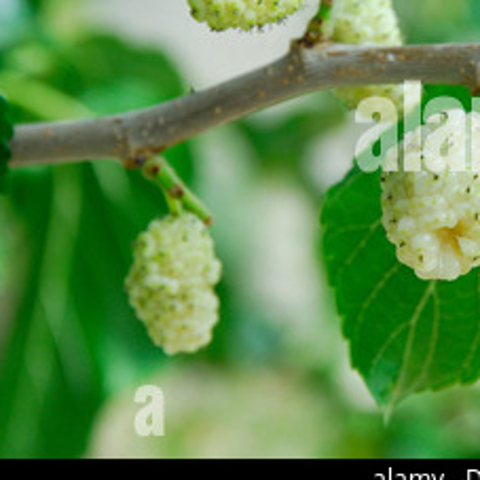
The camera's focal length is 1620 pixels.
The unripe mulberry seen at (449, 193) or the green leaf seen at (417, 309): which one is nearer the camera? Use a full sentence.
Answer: Between the unripe mulberry seen at (449, 193) and the green leaf seen at (417, 309), the one that comes first in depth is the unripe mulberry.
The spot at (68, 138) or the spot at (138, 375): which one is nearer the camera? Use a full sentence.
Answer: Between the spot at (68, 138) and the spot at (138, 375), the one that comes first in depth is the spot at (68, 138).
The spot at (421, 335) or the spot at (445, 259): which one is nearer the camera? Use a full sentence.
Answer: Between the spot at (421, 335) and the spot at (445, 259), the one that comes first in depth is the spot at (445, 259).
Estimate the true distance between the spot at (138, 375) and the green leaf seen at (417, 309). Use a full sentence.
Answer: Measured in 3D, the distance from the spot at (138, 375) to the green leaf seen at (417, 309) is 9 cm.
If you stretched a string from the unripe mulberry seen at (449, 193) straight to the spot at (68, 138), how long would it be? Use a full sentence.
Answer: The straight-line distance between the unripe mulberry seen at (449, 193) and the spot at (68, 138) is 6 cm.
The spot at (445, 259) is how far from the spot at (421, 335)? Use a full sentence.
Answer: A straight line from the spot at (421, 335) to the spot at (445, 259) would be 3 cm long.
